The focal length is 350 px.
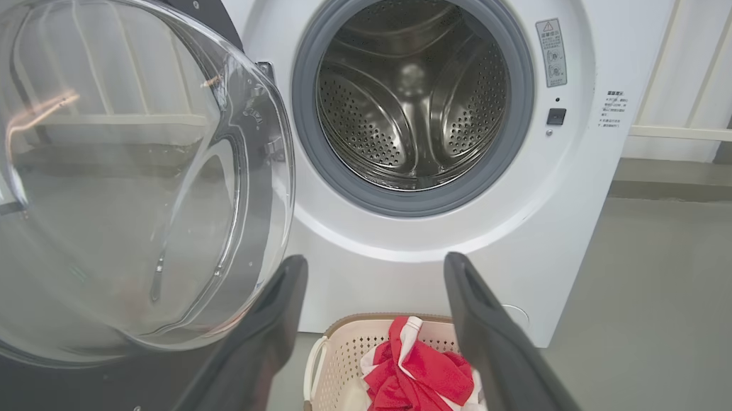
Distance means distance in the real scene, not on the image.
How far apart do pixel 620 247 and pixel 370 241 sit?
2.749 feet

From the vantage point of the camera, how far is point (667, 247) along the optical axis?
3.159ft

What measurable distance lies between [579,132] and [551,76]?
0.283 feet

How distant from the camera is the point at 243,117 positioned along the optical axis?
394 millimetres

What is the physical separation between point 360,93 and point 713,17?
4.225 ft

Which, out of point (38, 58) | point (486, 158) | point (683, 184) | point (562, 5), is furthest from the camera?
point (683, 184)

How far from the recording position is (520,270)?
0.56 m

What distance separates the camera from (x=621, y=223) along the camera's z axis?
1088 mm

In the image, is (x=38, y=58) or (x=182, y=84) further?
(x=182, y=84)

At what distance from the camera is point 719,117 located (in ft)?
4.10

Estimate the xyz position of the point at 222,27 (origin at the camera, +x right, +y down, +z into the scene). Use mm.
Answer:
(-152, -191, 384)

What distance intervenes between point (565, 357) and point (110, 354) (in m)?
0.73

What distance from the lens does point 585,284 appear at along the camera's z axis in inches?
32.70

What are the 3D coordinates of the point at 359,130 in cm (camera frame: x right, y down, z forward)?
(-1.2, -18.3, 87.4)

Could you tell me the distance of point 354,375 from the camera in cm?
58.2

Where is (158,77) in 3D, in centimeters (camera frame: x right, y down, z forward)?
(-17.3, -10.7, 29.8)

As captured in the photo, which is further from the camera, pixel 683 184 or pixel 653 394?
pixel 683 184

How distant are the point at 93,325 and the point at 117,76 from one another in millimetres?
188

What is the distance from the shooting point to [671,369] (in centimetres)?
60.4

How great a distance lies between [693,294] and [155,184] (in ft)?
3.71

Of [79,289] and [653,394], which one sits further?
[653,394]

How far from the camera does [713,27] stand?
1126mm

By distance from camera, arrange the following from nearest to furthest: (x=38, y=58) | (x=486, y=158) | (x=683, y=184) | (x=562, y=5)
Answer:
(x=38, y=58) < (x=562, y=5) < (x=486, y=158) < (x=683, y=184)
